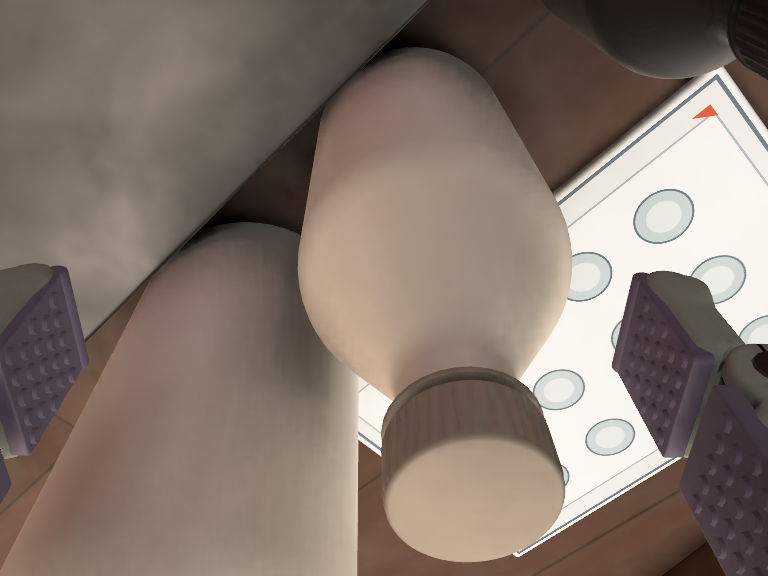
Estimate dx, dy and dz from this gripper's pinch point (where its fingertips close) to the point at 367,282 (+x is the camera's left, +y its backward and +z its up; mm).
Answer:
(-3, -10, 6)

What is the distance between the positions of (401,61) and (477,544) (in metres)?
0.162

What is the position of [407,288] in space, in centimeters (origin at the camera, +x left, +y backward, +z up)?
(-0.5, -14.3, 0.0)

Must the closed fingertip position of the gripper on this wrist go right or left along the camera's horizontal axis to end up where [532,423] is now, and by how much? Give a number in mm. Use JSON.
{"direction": "right", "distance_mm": 30}

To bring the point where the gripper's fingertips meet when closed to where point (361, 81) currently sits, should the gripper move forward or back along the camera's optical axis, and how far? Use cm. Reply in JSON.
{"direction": "forward", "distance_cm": 8.8}

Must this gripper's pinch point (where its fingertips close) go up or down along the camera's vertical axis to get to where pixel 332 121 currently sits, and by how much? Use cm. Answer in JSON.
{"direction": "up", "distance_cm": 5.7}

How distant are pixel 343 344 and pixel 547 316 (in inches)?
1.83

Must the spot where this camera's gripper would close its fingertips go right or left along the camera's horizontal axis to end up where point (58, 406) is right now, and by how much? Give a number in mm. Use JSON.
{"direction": "left", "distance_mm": 53}

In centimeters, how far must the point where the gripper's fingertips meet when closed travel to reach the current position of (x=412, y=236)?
2.2

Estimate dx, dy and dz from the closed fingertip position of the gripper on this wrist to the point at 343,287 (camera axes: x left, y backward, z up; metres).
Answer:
(0.003, -0.016, 0.005)

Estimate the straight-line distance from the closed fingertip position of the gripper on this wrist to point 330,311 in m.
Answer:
0.022

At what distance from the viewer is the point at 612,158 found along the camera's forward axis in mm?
270

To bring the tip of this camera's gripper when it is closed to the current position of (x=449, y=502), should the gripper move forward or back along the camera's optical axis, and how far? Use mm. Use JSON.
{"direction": "back", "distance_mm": 25}

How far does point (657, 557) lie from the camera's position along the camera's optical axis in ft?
1.307

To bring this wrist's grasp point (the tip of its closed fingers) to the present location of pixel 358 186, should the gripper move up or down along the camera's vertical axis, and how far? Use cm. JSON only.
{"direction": "up", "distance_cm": 2.8}

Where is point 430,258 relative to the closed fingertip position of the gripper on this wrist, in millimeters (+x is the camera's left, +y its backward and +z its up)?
(-16, -5, 11)

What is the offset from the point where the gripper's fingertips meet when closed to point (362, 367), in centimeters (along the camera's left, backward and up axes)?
(-0.1, -1.6, -1.2)

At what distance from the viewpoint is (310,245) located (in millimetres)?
167

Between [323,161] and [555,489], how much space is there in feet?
0.371

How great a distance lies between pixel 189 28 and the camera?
226 millimetres
